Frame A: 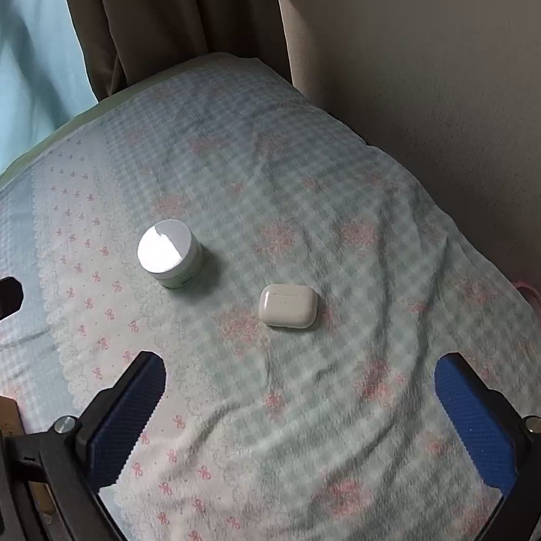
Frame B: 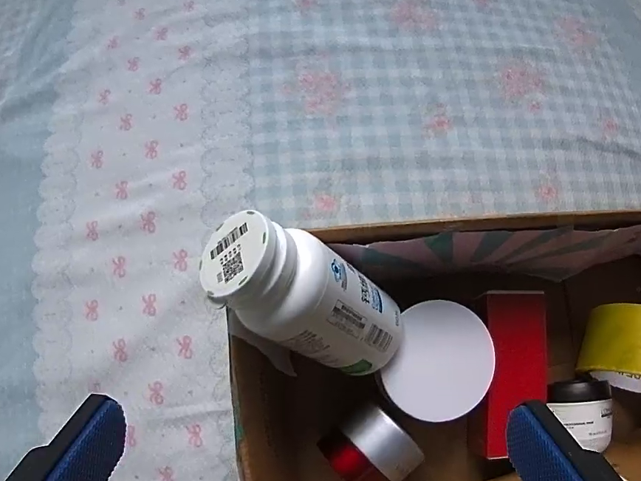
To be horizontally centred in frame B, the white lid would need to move left.
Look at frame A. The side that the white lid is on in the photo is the left.
